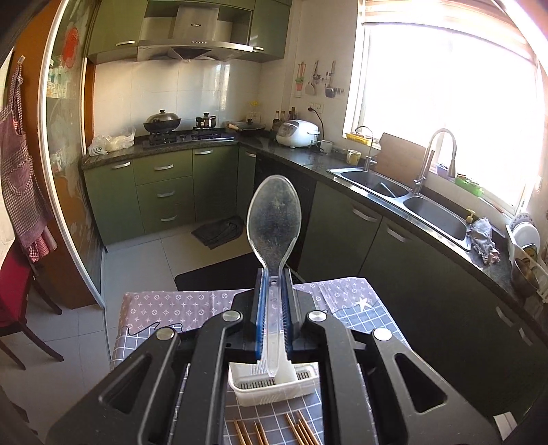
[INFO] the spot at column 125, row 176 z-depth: 123 centimetres
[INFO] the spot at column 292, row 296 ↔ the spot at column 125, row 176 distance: 160 centimetres
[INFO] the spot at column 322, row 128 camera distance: 158 centimetres
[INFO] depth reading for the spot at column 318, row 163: 119 centimetres
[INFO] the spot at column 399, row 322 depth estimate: 77 centimetres
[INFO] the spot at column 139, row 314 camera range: 35 centimetres
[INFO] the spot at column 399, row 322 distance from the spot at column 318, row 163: 97 centimetres
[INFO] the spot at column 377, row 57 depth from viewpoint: 106 centimetres
